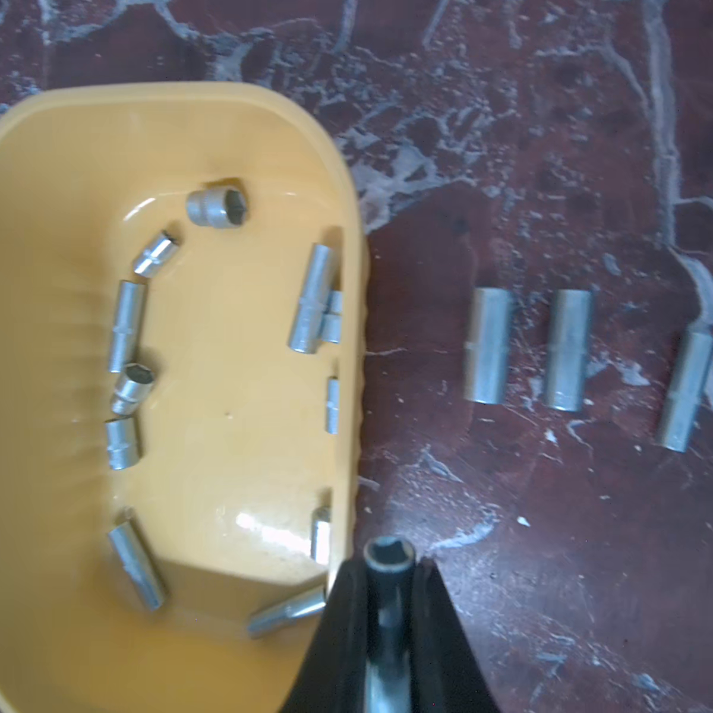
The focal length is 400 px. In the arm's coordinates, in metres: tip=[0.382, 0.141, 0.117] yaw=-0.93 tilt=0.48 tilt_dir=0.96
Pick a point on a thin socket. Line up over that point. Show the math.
Thin socket: pixel (487, 337)
Spot straight below the gripper: (388, 579)
Error right in the picture ≈ 0.028 m
Error up in the picture ≈ 0.056 m
Picture right, in the arm's axes = (cos(yaw), sin(yaw)) = (cos(-0.93), sin(-0.93)) = (0.598, -0.802)
Picture up, in the arm's axes = (-sin(yaw), cos(yaw)) = (0.802, 0.598)
Move = error right × picture right + error up × picture up = 0.028 × (0.598, -0.802) + 0.056 × (0.802, 0.598) = (0.062, 0.011) m
New position = tip + move = (0.382, 0.141) + (0.062, 0.011) = (0.444, 0.152) m
Length of the move = √(0.062² + 0.011²) = 0.063 m
Lined up to begin with (within 0.02 m)? 0.063 ≥ 0.02, so no
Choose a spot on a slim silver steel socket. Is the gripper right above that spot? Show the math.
Slim silver steel socket: pixel (567, 365)
Spot straight below the gripper: (388, 579)
Error right in the picture ≈ 0.061 m
Error up in the picture ≈ 0.045 m
Picture right, in the arm's axes = (cos(yaw), sin(yaw)) = (cos(-0.93), sin(-0.93)) = (0.598, -0.802)
Picture up, in the arm's axes = (-sin(yaw), cos(yaw)) = (0.802, 0.598)
Move = error right × picture right + error up × picture up = 0.061 × (0.598, -0.802) + 0.045 × (0.802, 0.598) = (0.073, -0.022) m
New position = tip + move = (0.382, 0.141) + (0.073, -0.022) = (0.455, 0.119) m
Length of the move = √(0.073² + (-0.022)²) = 0.076 m
Lined up (within 0.02 m)? 0.076 ≥ 0.02, so no
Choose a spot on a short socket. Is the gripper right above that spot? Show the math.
Short socket: pixel (135, 379)
Spot straight below the gripper: (388, 579)
Error right in the picture ≈ -0.146 m
Error up in the picture ≈ 0.034 m
Picture right, in the arm's axes = (cos(yaw), sin(yaw)) = (cos(-0.93), sin(-0.93)) = (0.598, -0.802)
Picture up, in the arm's axes = (-sin(yaw), cos(yaw)) = (0.802, 0.598)
Move = error right × picture right + error up × picture up = -0.146 × (0.598, -0.802) + 0.034 × (0.802, 0.598) = (-0.060, 0.137) m
New position = tip + move = (0.382, 0.141) + (-0.060, 0.137) = (0.322, 0.278) m
Length of the move = √((-0.060)² + 0.137²) = 0.150 m
Lined up (within 0.02 m)? 0.150 ≥ 0.02, so no
